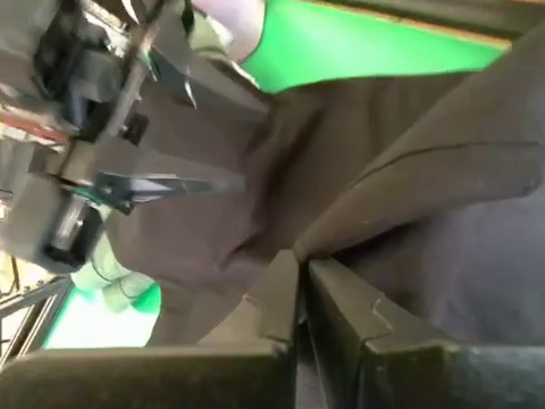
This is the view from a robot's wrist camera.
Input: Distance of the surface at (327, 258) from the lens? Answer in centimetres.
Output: Estimated at 9.4 centimetres.
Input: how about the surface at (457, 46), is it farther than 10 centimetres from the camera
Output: yes
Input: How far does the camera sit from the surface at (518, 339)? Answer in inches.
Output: Looks like 7.5 inches.
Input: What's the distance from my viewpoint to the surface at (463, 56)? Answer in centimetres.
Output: About 26.4 centimetres from the camera.
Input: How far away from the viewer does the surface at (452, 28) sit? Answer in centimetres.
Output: Looks like 27.5 centimetres.
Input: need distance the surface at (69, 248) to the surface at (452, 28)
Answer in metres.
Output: Just about 0.296 metres.
